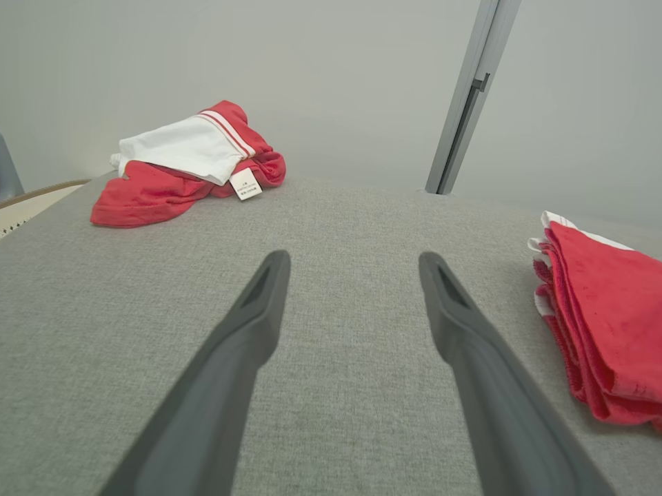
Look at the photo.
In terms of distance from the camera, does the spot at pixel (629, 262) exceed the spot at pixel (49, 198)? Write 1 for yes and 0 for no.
0
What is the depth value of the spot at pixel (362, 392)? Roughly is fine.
205 millimetres
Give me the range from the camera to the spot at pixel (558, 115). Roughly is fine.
634 millimetres
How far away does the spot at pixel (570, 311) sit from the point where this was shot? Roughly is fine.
213 millimetres
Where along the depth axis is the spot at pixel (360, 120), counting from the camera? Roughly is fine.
688 millimetres
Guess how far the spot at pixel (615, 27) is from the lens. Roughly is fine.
535 millimetres
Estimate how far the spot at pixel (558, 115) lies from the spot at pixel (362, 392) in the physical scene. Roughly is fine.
718 millimetres
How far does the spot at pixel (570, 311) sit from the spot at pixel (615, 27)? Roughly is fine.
657 millimetres
